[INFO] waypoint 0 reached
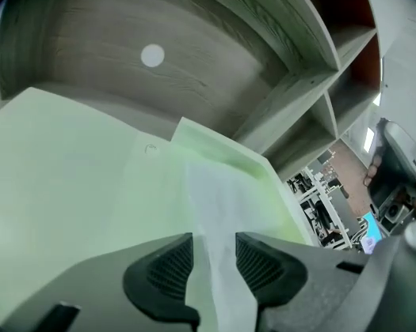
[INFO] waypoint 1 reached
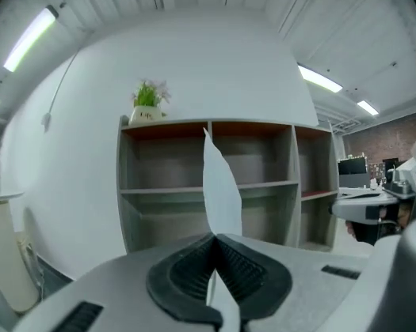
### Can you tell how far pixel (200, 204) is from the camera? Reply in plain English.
Depth: 462 mm.

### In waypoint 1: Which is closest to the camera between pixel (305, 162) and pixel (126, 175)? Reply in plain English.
Pixel (126, 175) is closest.

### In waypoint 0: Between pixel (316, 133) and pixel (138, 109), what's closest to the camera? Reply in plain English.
The closer one is pixel (138, 109).

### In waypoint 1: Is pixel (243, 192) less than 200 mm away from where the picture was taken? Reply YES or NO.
NO

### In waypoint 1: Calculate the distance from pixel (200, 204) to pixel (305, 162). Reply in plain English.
Just about 558 mm.

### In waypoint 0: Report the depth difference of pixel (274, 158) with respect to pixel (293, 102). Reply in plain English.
Something like 263 mm.

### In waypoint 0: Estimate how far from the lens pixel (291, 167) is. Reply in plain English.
Close to 425 mm.

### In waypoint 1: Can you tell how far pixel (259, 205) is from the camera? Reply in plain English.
Somewhere near 465 mm.

